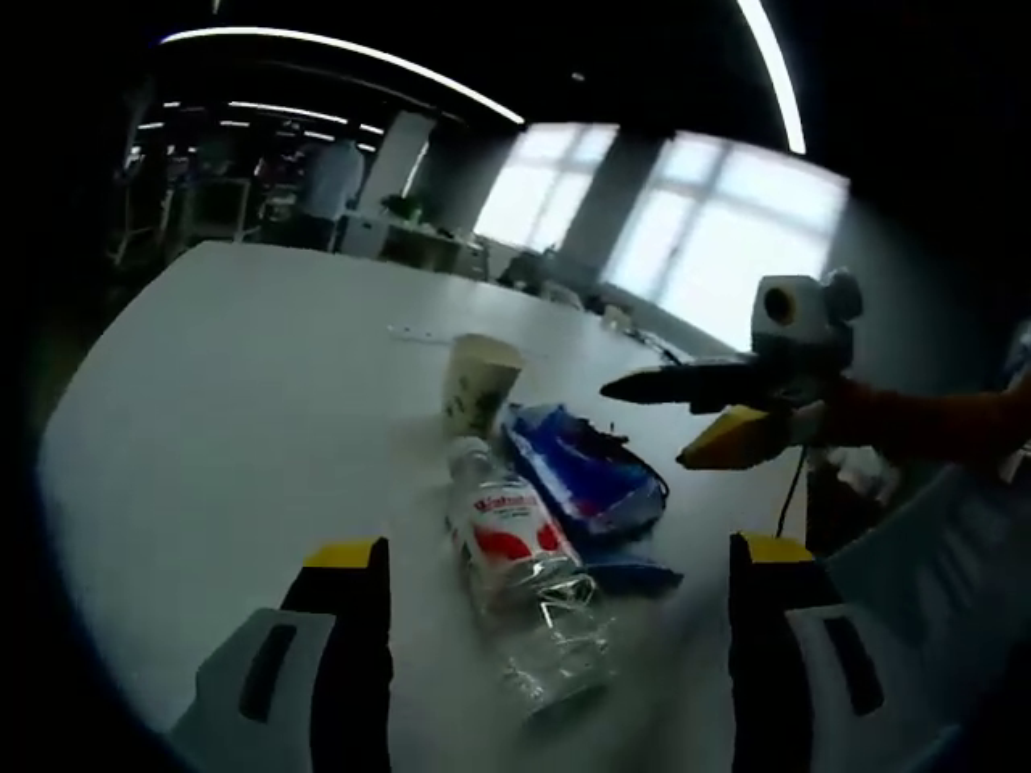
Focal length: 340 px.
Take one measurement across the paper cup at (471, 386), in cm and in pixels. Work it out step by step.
True span ≈ 5.6 cm
Endpoints: (445, 380), (507, 394)
Span in the image = √((507 - 445)² + (394 - 380)²) = 64 px
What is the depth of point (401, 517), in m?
0.196
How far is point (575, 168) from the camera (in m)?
3.127
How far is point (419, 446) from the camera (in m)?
0.266
